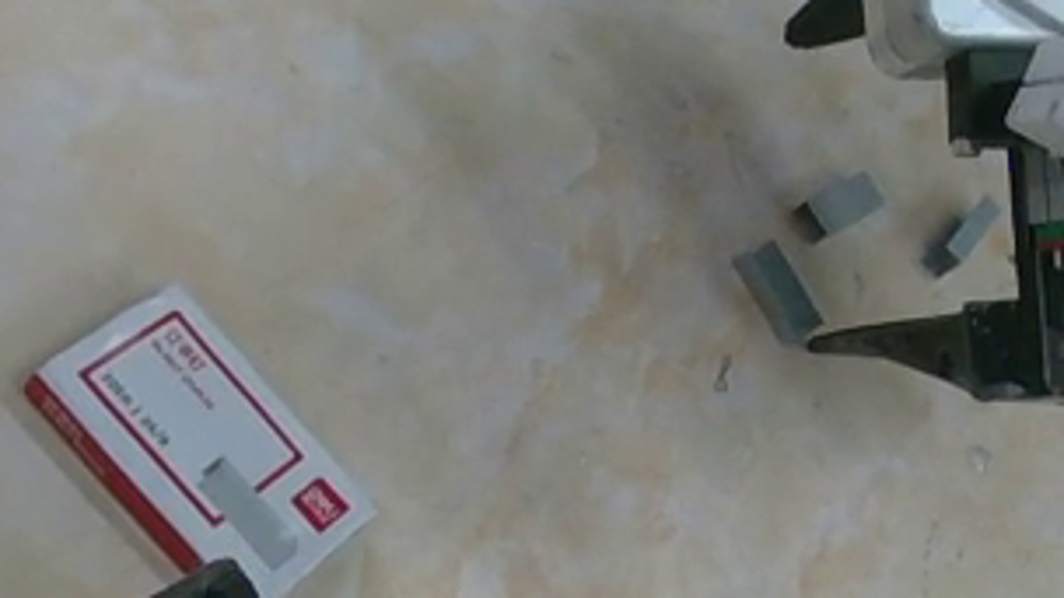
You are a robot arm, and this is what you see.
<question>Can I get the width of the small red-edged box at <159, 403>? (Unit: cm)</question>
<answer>I'd estimate 4.0 cm.</answer>
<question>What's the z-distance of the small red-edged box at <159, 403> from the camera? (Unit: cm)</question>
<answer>Its depth is about 28.8 cm.</answer>
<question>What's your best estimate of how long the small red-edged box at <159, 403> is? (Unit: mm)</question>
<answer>I'd say 67 mm.</answer>
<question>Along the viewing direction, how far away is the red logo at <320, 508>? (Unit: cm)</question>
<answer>Its depth is about 29.9 cm.</answer>
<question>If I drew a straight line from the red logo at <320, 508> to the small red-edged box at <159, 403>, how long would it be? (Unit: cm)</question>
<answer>Around 4.0 cm.</answer>
